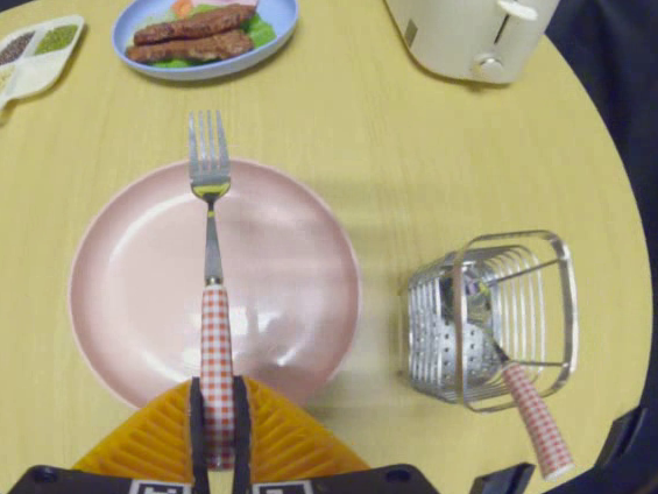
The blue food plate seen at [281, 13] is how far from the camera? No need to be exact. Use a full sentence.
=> In this image, the depth of the blue food plate seen at [281, 13] is roughly 33 centimetres.
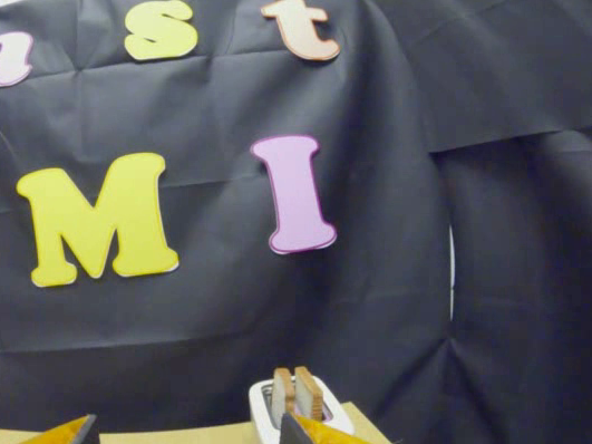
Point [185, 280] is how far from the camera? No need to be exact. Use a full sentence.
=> In this image, the depth of point [185, 280] is roughly 72 centimetres.
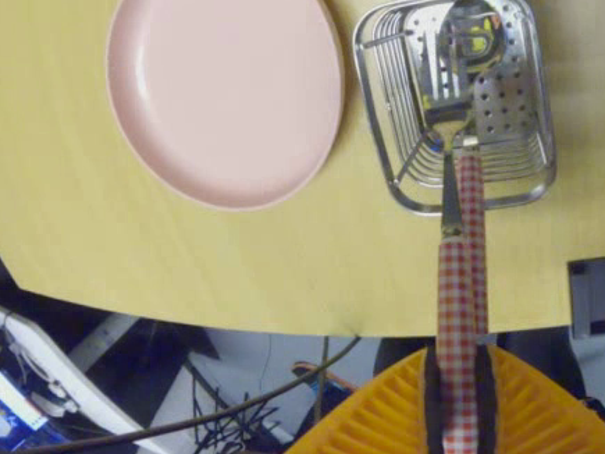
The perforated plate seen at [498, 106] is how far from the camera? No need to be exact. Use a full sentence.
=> In this image, the depth of the perforated plate seen at [498, 106] is roughly 24 centimetres.
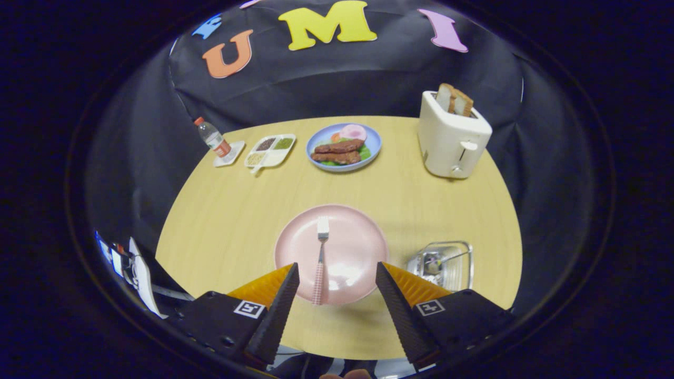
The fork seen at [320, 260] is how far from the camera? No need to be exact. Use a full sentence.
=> In this image, the depth of the fork seen at [320, 260] is roughly 26 centimetres.
